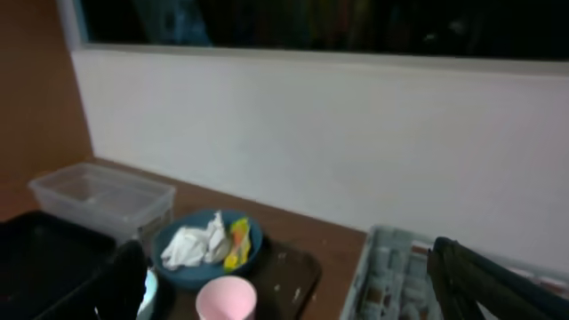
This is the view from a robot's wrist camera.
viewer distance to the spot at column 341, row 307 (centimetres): 46.8
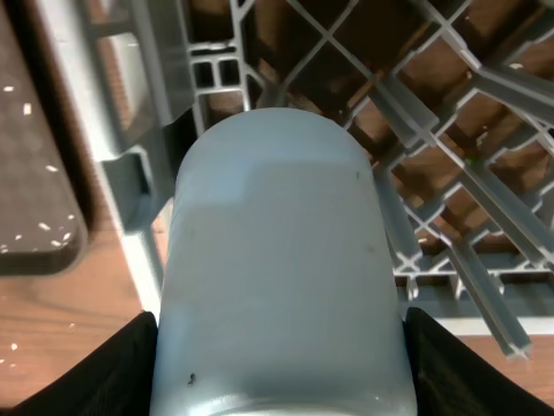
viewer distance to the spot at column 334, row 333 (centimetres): 8.0
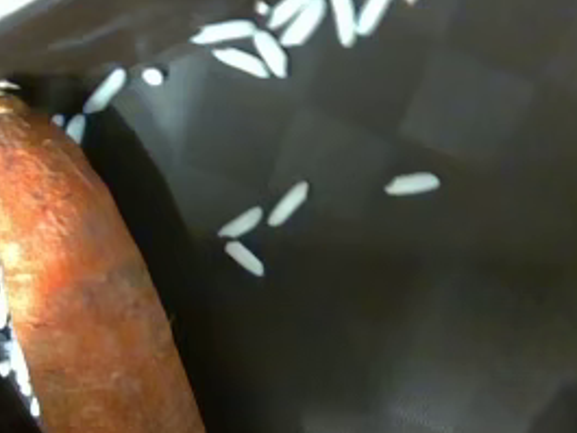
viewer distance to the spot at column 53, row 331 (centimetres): 8.5
